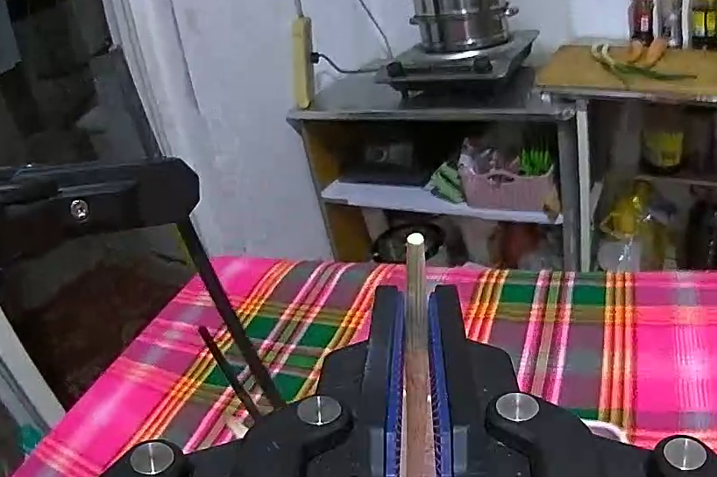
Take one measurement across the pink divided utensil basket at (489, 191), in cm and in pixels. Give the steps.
Physical size ≈ 22.1 cm
Opposite edges: (463, 188), (555, 191)
Size in pixels = √((555 - 463)² + (191 - 188)²) = 92 px
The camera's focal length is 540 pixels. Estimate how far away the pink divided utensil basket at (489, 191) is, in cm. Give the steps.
Depth = focal length × physical size / size in pixels = 540 × 22.1 / 92 = 129.7 cm
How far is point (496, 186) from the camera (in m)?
1.250
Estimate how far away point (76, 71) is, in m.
2.528
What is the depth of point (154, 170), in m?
0.137
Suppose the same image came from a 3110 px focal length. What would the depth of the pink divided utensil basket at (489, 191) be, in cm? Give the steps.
Depth = focal length × physical size / size in pixels = 3110 × 22.1 / 92 = 747.1 cm
